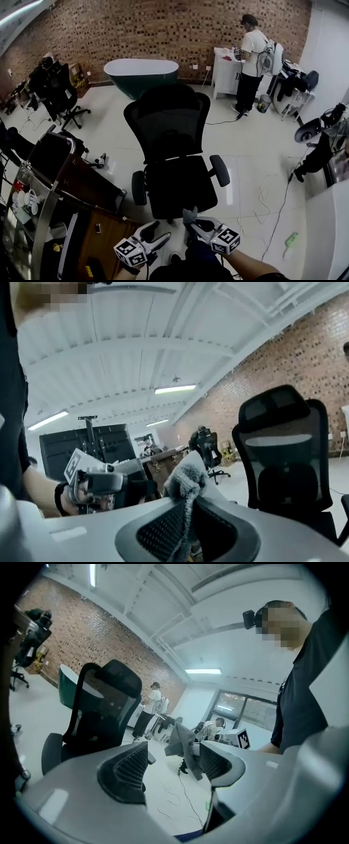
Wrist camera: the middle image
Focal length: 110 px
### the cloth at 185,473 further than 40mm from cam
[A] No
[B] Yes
[B]

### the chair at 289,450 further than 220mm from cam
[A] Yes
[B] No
[A]

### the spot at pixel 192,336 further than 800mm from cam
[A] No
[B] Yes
[B]

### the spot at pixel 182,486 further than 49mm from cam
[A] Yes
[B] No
[A]

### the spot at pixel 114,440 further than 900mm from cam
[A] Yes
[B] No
[A]

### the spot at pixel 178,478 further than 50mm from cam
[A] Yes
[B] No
[A]

